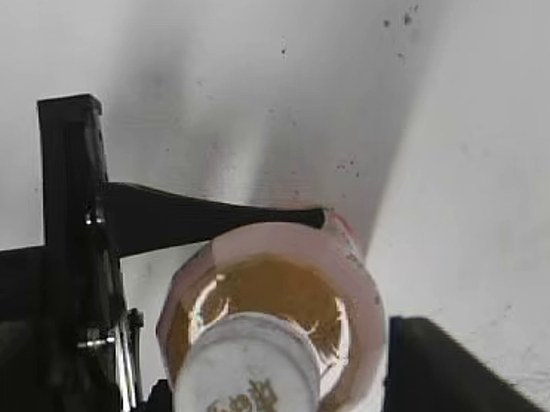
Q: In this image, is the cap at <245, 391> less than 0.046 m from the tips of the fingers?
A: Yep.
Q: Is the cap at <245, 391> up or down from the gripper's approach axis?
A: Down.
